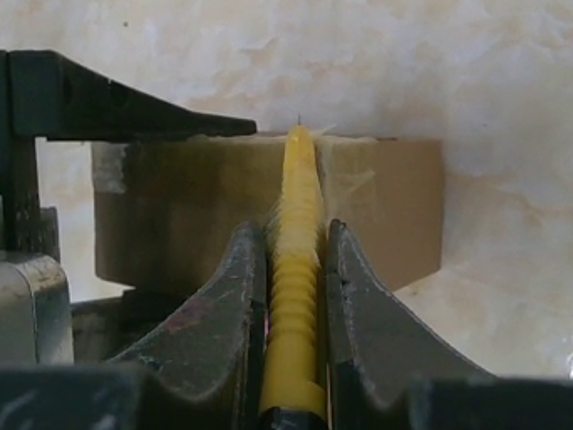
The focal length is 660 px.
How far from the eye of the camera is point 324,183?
0.212m

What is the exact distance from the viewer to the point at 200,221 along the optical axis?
0.791 feet

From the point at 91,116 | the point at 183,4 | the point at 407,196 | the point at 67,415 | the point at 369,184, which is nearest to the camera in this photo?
the point at 67,415

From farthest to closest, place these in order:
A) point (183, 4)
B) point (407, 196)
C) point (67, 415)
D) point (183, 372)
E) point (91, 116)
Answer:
1. point (183, 4)
2. point (407, 196)
3. point (91, 116)
4. point (183, 372)
5. point (67, 415)

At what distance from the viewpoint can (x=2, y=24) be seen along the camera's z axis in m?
0.523

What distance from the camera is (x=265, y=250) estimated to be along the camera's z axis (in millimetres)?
129

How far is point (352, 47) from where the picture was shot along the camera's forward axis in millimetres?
332

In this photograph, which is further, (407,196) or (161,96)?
(161,96)

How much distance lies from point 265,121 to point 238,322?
0.277 metres

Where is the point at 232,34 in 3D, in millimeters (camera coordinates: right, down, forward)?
(-32, -107, 381)

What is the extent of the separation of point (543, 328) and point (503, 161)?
73 millimetres

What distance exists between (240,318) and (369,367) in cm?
2.4

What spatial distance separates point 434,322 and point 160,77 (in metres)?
0.230

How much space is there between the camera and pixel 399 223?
259 mm

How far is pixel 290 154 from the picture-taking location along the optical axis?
171 mm

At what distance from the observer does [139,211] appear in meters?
0.259

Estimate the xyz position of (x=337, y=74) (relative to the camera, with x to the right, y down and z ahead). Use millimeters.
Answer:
(27, -73, 336)

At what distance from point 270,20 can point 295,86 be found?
0.045m

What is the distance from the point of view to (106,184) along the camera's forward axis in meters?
0.271

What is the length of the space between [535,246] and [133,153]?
0.170 meters

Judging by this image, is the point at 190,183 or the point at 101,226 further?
the point at 101,226

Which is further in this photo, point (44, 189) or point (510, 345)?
point (44, 189)

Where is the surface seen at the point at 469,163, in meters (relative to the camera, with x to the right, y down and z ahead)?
(0.083, -0.024, 0.293)
